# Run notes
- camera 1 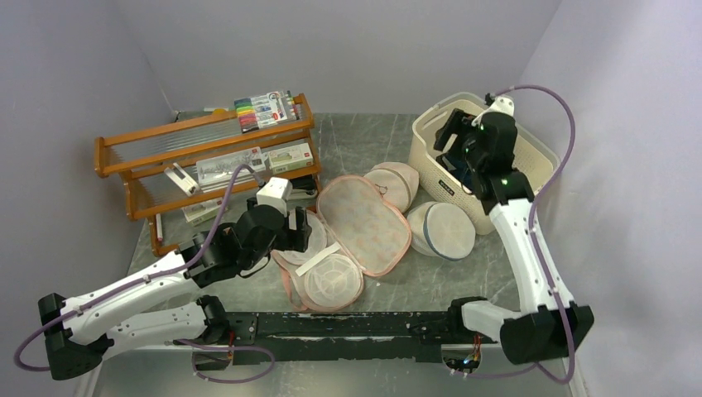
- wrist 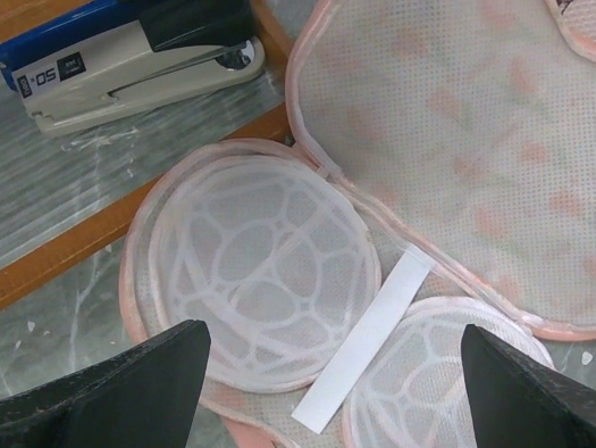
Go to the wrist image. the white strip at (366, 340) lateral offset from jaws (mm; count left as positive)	-13
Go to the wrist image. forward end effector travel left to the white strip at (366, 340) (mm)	91
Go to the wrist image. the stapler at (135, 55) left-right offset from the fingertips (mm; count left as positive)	123
